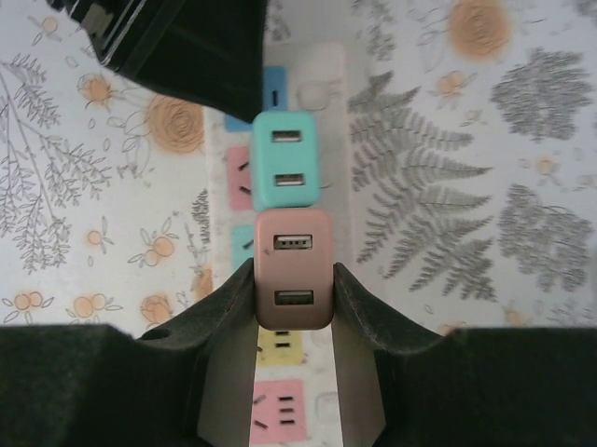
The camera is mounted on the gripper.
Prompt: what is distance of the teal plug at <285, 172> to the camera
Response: 14.8 centimetres

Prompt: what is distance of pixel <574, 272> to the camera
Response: 23.0 centimetres

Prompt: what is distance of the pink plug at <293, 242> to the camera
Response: 11.3 centimetres

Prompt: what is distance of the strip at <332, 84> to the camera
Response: 19.6 centimetres

